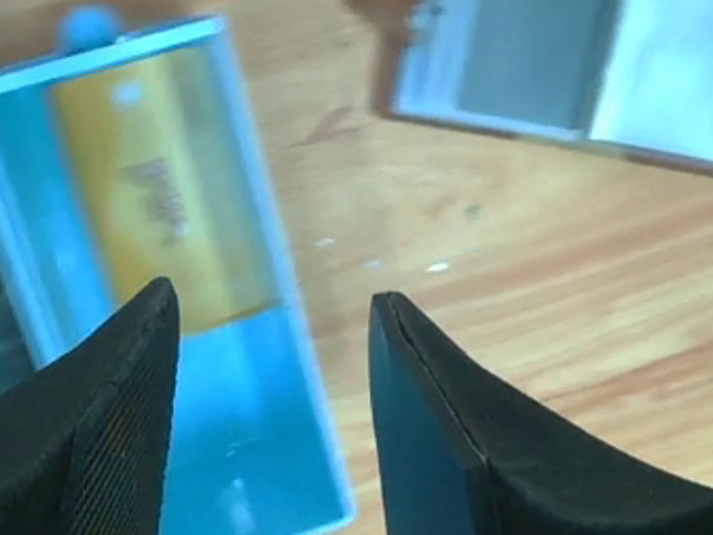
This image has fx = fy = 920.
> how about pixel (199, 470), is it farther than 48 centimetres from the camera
no
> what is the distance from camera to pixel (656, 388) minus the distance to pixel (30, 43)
about 9.7 centimetres
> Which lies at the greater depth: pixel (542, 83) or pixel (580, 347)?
pixel (580, 347)
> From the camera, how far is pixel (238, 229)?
about 33.6 centimetres
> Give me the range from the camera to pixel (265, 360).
about 35.3 centimetres
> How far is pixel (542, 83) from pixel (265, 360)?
about 14.6 centimetres
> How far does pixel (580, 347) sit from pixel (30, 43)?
about 24.7 centimetres
